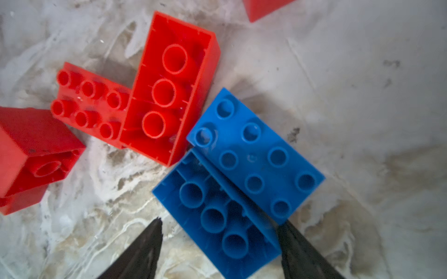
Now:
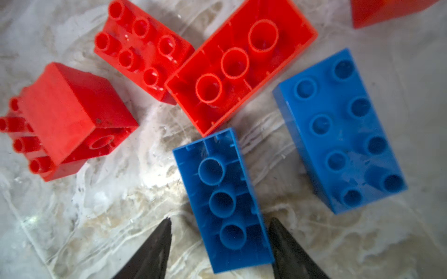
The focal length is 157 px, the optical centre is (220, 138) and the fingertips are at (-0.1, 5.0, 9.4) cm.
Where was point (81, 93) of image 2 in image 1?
[15, 128]
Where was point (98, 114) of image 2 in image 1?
[32, 145]
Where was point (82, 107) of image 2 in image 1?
[14, 141]
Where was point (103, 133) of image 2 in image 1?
[44, 160]
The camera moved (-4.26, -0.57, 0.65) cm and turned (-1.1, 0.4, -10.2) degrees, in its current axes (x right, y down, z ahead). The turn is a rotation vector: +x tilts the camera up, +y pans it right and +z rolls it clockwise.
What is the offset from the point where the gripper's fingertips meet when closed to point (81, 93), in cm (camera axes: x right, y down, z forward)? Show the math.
In image 1: (15, 128)
Lens distortion: small
Without the rotation = (15, 128) rotated by (1.1, -0.4, 10.2) degrees = (17, 88)
Disparity in x = 17 - 81 = -64 px
Pixels from centre = 17 - 220 = -203 px
Depth = (focal length × move right - pixels from centre × move ahead) / disparity = (157 × (-4.26) - (-203) × 0.65) / (-64) = (-668.82 - (-131.95)) / (-64) = -536.87 / (-64) = 8.4 cm
Right of the camera ≈ -7.5 cm
Down from the camera ≈ -2.2 cm
From the fingertips = (right, down, depth) - fingertips = (-7.5, -2.2, 8.4) - (-0.1, 5.0, 9.4) = (-7.4, -7.2, -1.0) cm
Would closing now pinch that exact spot? no
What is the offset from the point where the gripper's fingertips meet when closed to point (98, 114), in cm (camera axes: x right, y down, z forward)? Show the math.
In image 1: (32, 145)
Lens distortion: small
Without the rotation = (32, 145) rotated by (1.1, -0.4, 10.2) degrees = (31, 108)
Disparity in x = 31 - 98 = -67 px
Pixels from centre = 31 - 220 = -189 px
Depth = (focal length × move right - pixels from centre × move ahead) / disparity = (157 × (-4.26) - (-189) × 0.65) / (-67) = (-668.82 - (-122.85)) / (-67) = -545.97 / (-67) = 8.1 cm
Right of the camera ≈ -6.4 cm
Down from the camera ≈ -1.1 cm
From the fingertips = (right, down, depth) - fingertips = (-6.4, -1.1, 8.1) - (-0.1, 5.0, 9.4) = (-6.3, -6.1, -1.3) cm
Would closing now pinch that exact spot? no
